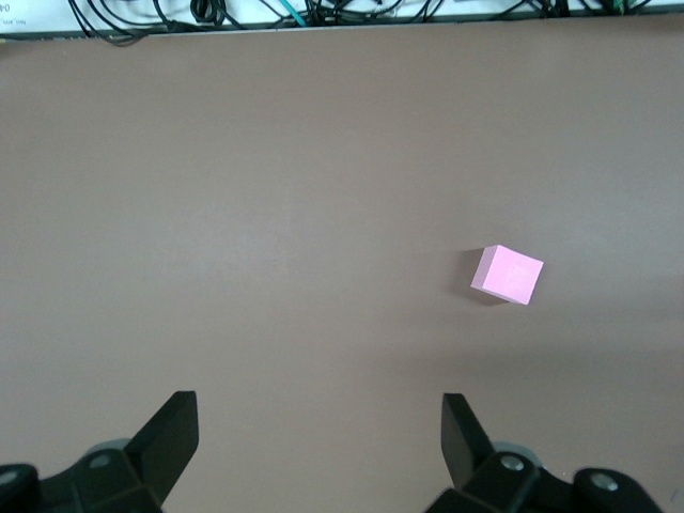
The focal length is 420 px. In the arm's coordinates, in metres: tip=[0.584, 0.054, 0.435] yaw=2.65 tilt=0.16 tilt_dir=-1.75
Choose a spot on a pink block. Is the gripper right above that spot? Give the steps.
Pink block: at (507, 275)
Spot straight below the gripper: (354, 322)
Gap right in the picture ≈ 0.202 m
Gap up in the picture ≈ 0.062 m
Picture right, in the arm's axes = (cos(yaw), sin(yaw)) = (cos(2.65), sin(2.65)) = (-0.882, 0.472)
Picture up, in the arm's axes = (-sin(yaw), cos(yaw)) = (-0.472, -0.882)
Move = gap right × picture right + gap up × picture up = 0.202 × (-0.882, 0.472) + 0.062 × (-0.472, -0.882) = (-0.207, 0.041) m
Goal = tip + move = (0.584, 0.054) + (-0.207, 0.041) = (0.377, 0.095) m
Length of the move = √((-0.207)² + 0.041²) = 0.211 m
Lined up (within 0.02 m)? 0.211 ≥ 0.02, so no
